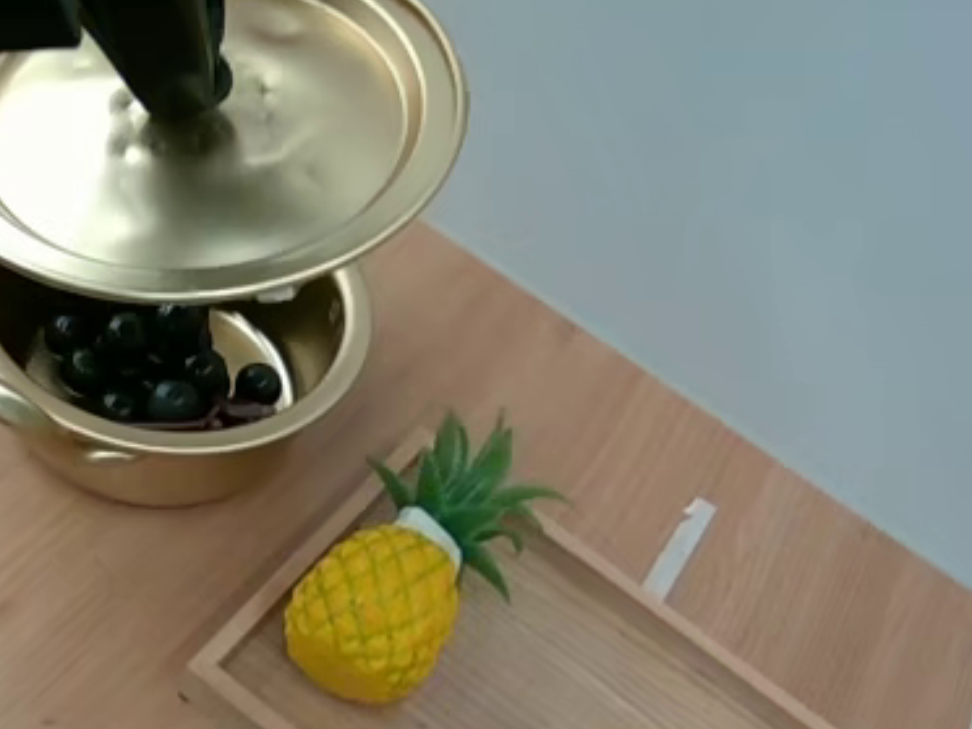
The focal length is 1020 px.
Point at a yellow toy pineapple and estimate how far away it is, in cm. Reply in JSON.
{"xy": [374, 612], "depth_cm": 35.3}
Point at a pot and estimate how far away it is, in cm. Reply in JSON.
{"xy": [317, 333], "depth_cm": 44.8}
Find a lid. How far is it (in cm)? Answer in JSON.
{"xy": [265, 194], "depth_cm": 30.3}
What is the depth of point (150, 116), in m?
0.304
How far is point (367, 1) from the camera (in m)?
0.341
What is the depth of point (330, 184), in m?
0.311
